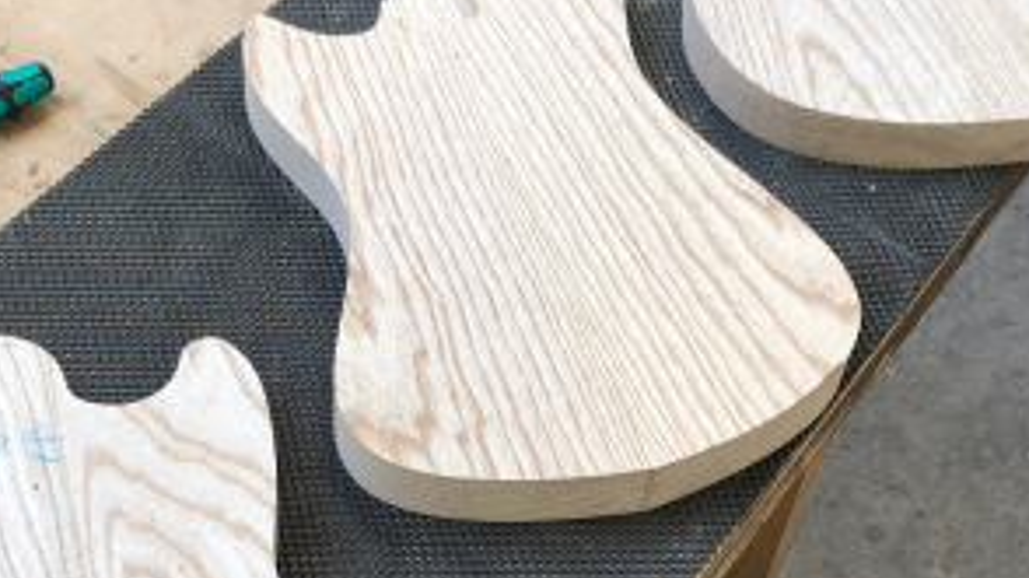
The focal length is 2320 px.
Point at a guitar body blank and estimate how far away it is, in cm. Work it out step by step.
Position in the image: (540, 246)
Endpoints: (386, 1), (701, 485)
Span in the image = sqrt((701 - 386)^2 + (485 - 1)^2) = 577 px
Physical span ≈ 30.8 cm
Distance from the camera = focal length * physical span / span in the image = 2320 * 30.8 / 577 = 123.8 cm
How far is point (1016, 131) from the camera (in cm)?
131.7
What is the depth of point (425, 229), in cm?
124.5
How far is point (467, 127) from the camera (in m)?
1.286
